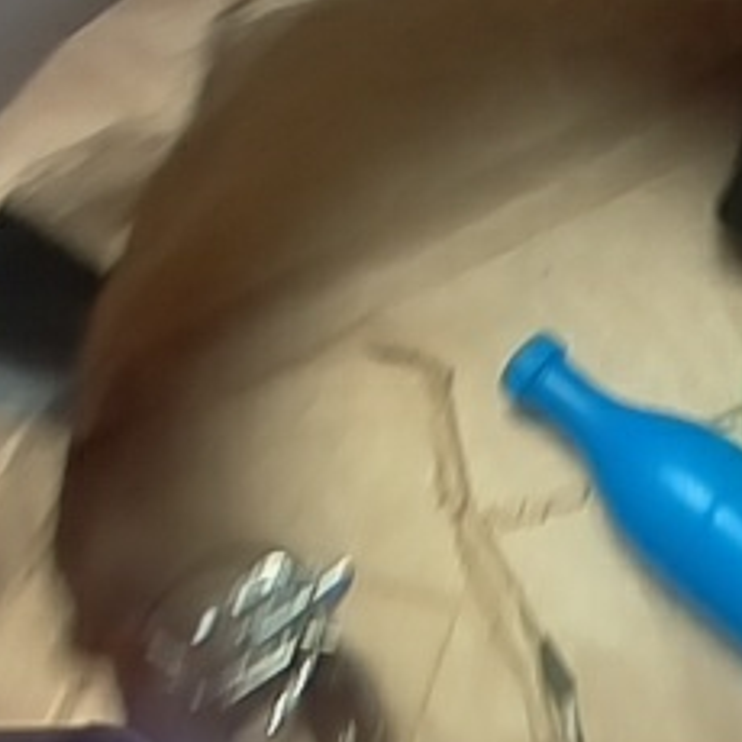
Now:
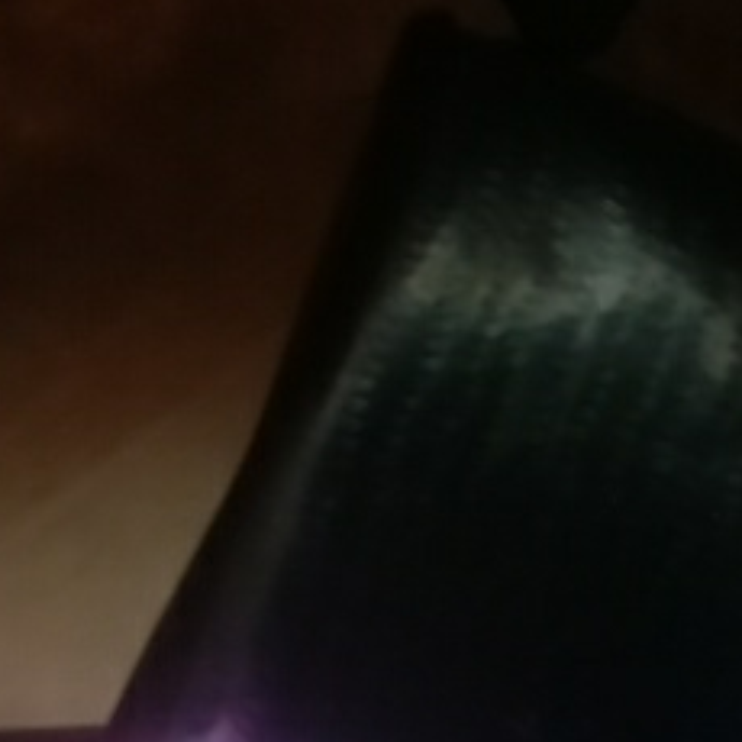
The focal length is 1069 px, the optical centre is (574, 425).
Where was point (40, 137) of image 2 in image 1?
[740, 45]
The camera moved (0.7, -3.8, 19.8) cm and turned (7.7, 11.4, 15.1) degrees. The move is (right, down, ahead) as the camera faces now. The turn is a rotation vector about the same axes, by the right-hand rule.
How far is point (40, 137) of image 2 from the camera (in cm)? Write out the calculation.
Same point in image 1: (740, 45)
Lens distortion: too large to triangulate
Depth by eye ≈ 7.8 cm
